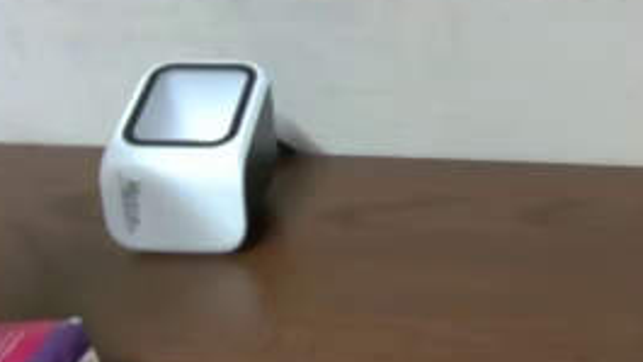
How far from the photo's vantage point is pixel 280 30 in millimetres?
602

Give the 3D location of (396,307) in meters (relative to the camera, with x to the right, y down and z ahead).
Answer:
(0.042, 0.069, 0.428)

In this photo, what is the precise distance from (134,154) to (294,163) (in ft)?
0.52

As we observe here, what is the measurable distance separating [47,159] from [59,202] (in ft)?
0.29

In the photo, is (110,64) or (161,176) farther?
(110,64)

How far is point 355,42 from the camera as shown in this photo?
59.2 centimetres

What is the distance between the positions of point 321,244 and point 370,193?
7.8cm

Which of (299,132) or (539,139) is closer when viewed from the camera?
(539,139)

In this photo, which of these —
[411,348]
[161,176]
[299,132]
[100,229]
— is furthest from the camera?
[299,132]

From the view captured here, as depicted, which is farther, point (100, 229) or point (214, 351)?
point (100, 229)

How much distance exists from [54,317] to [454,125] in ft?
1.01

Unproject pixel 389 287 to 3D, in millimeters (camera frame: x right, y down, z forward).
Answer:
(40, 61, 448)

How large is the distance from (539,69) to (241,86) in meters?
0.21

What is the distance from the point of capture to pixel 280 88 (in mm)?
621

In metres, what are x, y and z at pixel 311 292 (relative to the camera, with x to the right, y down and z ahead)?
(-0.004, 0.064, 0.450)

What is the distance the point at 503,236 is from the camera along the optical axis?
49.0 centimetres

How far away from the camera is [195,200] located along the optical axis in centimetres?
48.3

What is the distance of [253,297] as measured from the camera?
17.82 inches

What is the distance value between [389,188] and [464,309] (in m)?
0.16

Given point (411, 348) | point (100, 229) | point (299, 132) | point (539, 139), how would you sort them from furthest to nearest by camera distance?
point (299, 132), point (539, 139), point (100, 229), point (411, 348)

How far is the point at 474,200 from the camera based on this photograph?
0.54m

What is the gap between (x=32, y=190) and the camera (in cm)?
61.1

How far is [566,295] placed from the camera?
0.42m
